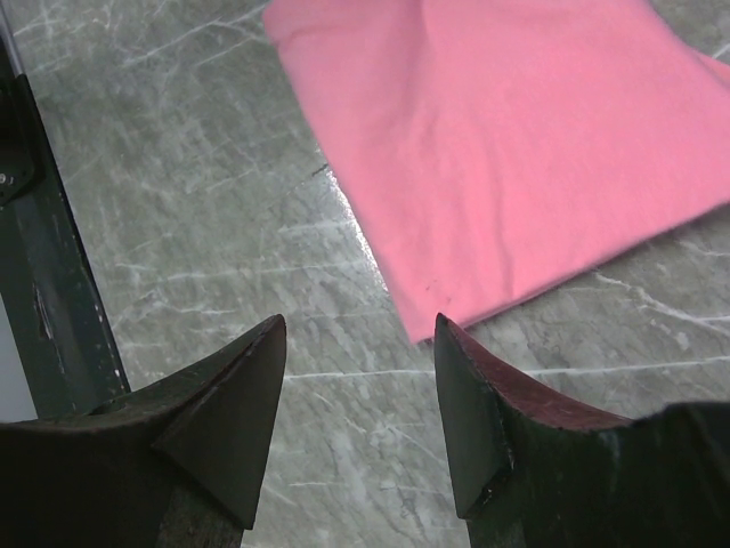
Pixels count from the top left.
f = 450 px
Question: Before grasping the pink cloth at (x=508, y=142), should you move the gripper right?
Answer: yes

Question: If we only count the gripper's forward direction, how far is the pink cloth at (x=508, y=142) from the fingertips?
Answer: 14.1 centimeters

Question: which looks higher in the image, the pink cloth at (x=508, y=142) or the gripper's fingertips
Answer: the pink cloth at (x=508, y=142)

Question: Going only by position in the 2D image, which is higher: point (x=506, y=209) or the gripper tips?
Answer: point (x=506, y=209)

